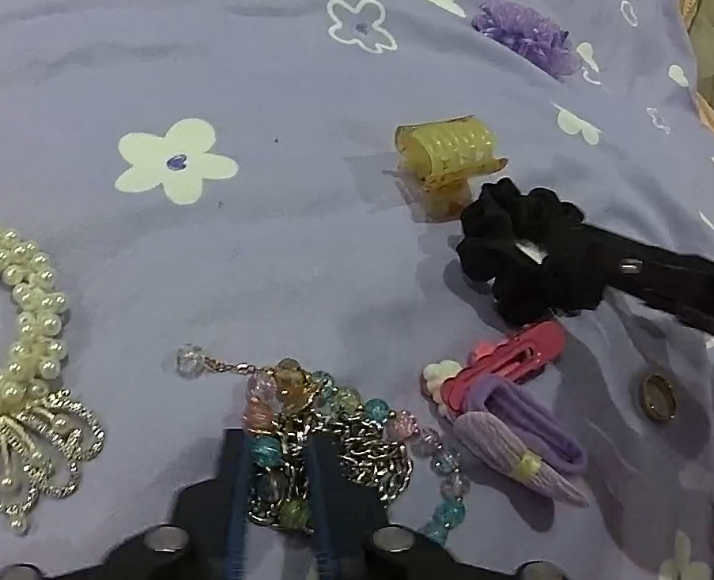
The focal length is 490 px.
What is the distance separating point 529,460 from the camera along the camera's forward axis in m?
0.131

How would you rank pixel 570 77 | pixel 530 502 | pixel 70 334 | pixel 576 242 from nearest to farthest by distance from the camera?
pixel 70 334
pixel 530 502
pixel 576 242
pixel 570 77

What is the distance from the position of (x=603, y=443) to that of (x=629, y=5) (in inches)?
24.05

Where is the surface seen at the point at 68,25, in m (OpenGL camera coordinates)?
(-0.124, 0.124, -0.169)

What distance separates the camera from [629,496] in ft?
0.511

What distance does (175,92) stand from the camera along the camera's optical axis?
17.3cm

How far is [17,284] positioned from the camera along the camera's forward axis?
112mm

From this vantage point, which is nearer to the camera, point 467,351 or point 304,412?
point 304,412

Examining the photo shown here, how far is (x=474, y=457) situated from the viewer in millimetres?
144

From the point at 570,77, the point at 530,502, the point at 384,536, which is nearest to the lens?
the point at 384,536

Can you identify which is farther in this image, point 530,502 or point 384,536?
point 530,502

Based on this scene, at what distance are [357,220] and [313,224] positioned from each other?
17 mm

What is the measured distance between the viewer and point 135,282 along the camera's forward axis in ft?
0.435

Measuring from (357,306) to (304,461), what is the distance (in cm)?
5.9

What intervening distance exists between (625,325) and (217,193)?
188mm

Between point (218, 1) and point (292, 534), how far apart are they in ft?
0.770

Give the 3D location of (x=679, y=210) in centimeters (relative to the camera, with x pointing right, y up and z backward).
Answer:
(22.6, 5.7, -28.1)

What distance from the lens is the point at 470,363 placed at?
0.161 m

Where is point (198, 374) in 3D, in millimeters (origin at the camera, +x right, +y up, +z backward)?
(-43, -23, -126)

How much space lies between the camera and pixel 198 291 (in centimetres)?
13.9

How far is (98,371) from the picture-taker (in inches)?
4.55

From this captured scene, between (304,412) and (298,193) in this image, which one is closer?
(304,412)

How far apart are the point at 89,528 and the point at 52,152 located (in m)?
0.126
